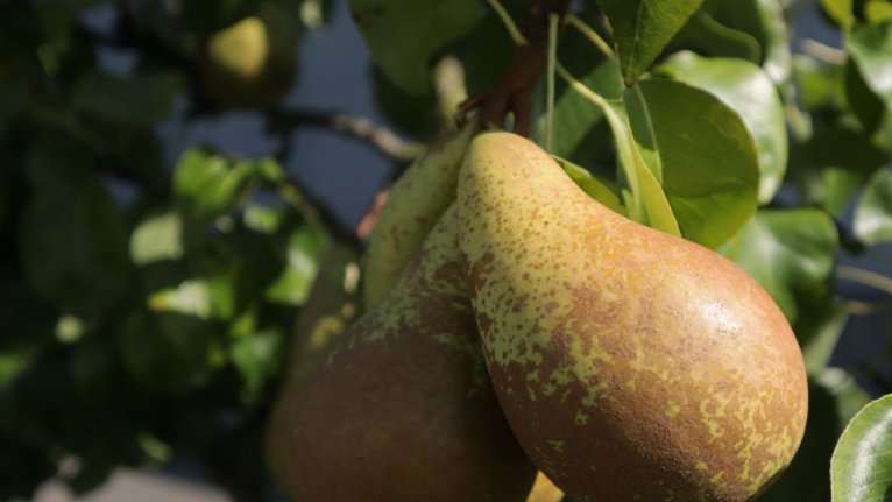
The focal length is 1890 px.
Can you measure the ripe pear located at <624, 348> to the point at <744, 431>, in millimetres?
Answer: Roughly 31 millimetres.
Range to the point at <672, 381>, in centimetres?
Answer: 39.3 centimetres from the camera.
